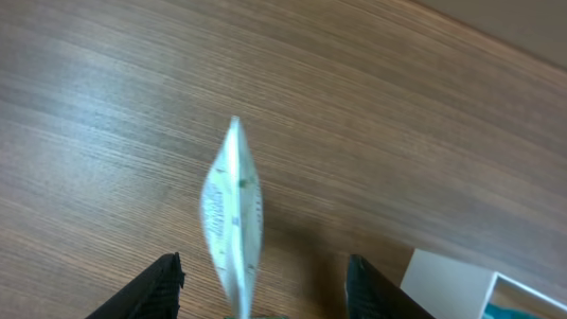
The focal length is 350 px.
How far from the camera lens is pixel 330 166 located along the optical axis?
348 millimetres

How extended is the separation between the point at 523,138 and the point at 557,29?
113 millimetres

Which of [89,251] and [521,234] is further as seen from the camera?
[521,234]

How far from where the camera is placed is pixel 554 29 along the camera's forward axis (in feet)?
1.13

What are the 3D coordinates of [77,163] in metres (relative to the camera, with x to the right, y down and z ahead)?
(-0.191, 0.004, 0.309)

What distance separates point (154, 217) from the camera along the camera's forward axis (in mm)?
316

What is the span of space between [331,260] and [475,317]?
5.01 inches

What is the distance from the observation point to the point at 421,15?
380 mm

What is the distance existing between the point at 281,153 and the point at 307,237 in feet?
0.28

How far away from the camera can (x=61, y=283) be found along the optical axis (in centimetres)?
29.7

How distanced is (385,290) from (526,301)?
392 millimetres

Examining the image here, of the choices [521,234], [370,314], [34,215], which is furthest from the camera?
[521,234]

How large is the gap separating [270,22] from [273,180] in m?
0.16

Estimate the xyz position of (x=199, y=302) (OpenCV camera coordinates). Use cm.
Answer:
(-7.7, 13.2, 31.6)

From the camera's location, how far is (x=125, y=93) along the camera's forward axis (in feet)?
1.05

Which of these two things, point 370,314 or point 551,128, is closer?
point 370,314

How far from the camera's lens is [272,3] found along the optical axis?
13.94 inches

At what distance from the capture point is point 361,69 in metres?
0.36

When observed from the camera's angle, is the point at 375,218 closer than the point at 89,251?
No

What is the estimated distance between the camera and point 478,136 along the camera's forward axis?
37.8 cm

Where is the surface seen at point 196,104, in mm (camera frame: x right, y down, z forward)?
(-85, -54, 332)

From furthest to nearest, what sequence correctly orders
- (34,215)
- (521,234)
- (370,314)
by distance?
(521,234) > (34,215) > (370,314)

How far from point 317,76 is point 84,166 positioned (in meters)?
0.24
